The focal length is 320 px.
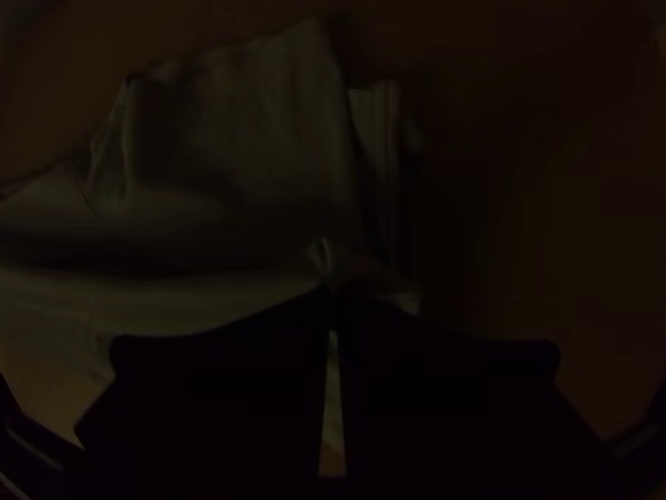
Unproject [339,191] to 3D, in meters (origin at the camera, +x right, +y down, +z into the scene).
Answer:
(0.003, -0.025, 0.132)

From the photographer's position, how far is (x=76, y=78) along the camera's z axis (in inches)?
6.58

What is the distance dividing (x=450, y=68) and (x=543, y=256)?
0.427 feet

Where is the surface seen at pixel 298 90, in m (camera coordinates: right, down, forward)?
(-0.017, -0.076, 0.138)

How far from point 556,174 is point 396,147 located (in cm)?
11.6

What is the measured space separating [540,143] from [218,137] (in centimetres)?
18.6

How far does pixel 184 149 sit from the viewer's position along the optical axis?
135 mm

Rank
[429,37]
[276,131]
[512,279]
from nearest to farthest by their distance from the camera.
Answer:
[276,131] < [429,37] < [512,279]

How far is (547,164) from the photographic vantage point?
0.16 metres

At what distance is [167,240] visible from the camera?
14.0 centimetres

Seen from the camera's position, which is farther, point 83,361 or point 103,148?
point 83,361

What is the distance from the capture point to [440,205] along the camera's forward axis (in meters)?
0.17

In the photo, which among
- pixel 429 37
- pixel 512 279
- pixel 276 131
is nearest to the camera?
pixel 276 131

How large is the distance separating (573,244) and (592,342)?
3.46 inches

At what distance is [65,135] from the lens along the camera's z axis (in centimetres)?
17.5

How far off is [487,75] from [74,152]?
0.29m

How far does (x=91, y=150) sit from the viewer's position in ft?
0.47

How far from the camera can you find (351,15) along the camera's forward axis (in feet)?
0.50

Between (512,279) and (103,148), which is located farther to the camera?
(512,279)

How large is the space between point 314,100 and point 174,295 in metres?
0.11

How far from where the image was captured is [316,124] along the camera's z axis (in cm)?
13.0

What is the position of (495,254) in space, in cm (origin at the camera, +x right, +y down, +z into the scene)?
(9.6, 0.5, 17.2)
